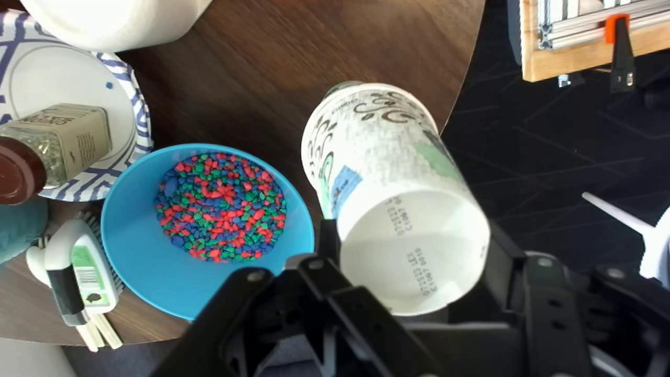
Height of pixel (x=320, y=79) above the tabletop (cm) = 0
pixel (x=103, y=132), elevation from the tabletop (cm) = 2
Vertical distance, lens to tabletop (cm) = 35
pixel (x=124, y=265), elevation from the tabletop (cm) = 6
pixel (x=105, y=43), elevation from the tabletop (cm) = 10
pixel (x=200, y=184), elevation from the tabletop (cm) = 2
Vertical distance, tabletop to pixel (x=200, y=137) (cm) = 0
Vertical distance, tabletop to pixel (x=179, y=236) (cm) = 2
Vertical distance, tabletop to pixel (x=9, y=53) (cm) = 2
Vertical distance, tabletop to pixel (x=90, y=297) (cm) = 3
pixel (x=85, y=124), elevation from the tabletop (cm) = 4
